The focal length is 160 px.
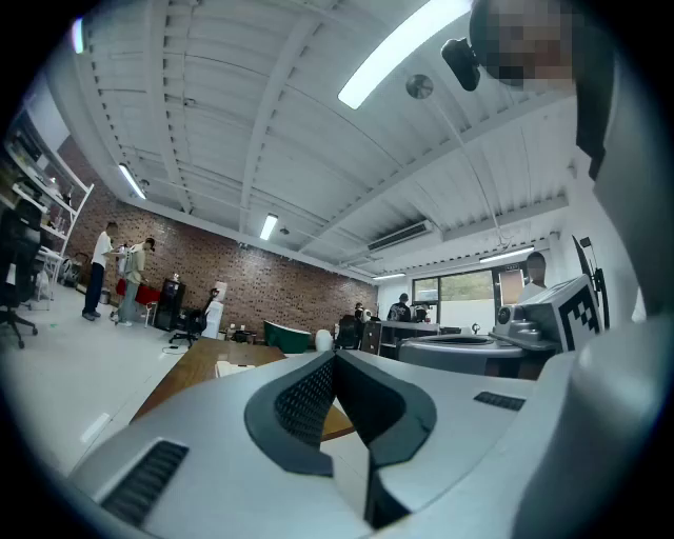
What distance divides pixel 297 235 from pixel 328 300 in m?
2.142

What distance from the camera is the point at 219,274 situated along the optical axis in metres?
3.267

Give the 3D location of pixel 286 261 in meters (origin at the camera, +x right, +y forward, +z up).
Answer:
(-1.364, 4.288, 0.179)

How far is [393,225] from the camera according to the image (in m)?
2.974

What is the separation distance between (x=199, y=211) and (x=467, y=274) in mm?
7321

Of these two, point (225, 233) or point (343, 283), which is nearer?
point (225, 233)

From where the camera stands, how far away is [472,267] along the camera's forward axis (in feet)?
11.854

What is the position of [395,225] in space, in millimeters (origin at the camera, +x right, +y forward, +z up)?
(1161, 2948, 830)

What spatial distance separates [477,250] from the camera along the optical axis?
10.375ft

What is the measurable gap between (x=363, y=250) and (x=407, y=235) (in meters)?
1.466

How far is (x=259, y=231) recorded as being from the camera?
3.781 m

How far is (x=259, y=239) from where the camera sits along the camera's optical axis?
393.9 cm

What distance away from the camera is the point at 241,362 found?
71.1 centimetres

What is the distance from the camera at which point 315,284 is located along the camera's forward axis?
4.626 metres

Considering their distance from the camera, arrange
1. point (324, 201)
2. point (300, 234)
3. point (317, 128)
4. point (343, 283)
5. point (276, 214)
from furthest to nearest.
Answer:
point (343, 283) > point (300, 234) > point (276, 214) > point (324, 201) > point (317, 128)

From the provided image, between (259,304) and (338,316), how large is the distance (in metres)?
2.387

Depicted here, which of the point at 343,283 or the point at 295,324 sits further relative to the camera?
the point at 343,283

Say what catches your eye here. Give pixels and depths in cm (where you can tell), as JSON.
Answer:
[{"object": "telephone", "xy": [234, 368]}, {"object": "table", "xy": [200, 362], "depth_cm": 53.7}]
